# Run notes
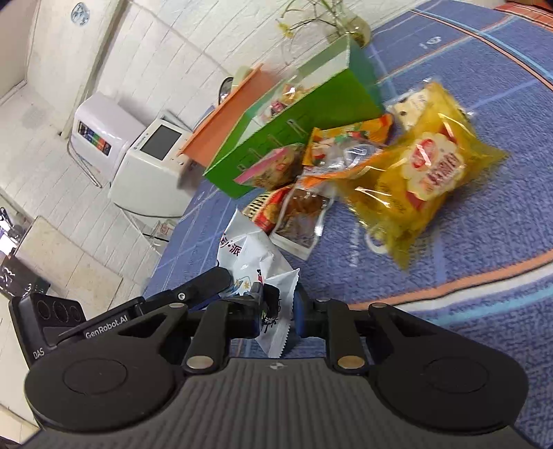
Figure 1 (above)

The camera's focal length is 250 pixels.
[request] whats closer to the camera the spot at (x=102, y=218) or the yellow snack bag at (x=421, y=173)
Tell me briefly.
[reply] The yellow snack bag at (x=421, y=173), by the look of it.
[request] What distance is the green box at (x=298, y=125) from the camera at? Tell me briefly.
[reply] That's 28.1cm.
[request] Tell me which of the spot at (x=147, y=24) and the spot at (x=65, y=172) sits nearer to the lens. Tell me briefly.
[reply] Closer: the spot at (x=147, y=24)
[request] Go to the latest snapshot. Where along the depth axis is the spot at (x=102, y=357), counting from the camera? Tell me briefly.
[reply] I'd estimate 4.8cm.
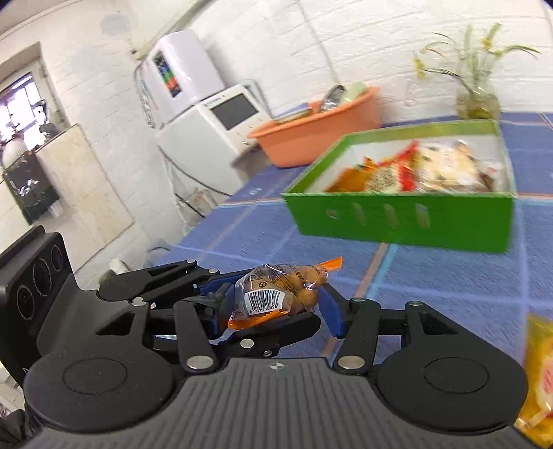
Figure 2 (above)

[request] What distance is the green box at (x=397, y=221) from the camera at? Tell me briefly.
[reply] I'd say 24.0cm.
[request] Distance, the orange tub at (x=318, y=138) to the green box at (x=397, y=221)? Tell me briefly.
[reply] About 32.6cm, straight-line.
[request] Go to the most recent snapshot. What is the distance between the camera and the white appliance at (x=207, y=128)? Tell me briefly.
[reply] It's about 73.2cm away.
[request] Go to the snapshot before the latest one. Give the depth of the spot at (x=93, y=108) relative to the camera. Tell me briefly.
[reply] Estimated at 68.1cm.
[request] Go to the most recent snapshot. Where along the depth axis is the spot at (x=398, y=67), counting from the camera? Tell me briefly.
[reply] 51.2cm from the camera.
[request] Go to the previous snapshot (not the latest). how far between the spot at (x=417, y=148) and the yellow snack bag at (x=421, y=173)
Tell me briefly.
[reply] I'd say 1.5cm.
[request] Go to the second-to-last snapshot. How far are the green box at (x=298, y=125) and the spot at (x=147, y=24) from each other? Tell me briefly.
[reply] About 76.3cm apart.
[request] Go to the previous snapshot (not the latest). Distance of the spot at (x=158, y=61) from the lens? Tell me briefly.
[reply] Approximately 69.2cm.
